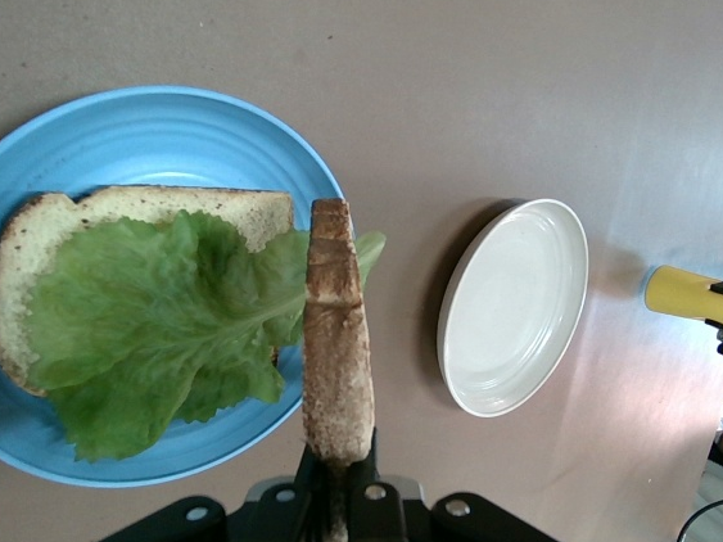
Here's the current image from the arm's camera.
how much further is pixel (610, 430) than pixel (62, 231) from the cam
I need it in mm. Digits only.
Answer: 497
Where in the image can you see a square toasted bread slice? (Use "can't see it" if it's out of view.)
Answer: (140, 207)
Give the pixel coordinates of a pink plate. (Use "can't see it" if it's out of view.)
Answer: can't see it
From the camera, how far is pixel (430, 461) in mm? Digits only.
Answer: 457
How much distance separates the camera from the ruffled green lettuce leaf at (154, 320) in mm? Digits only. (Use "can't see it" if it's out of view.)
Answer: 222
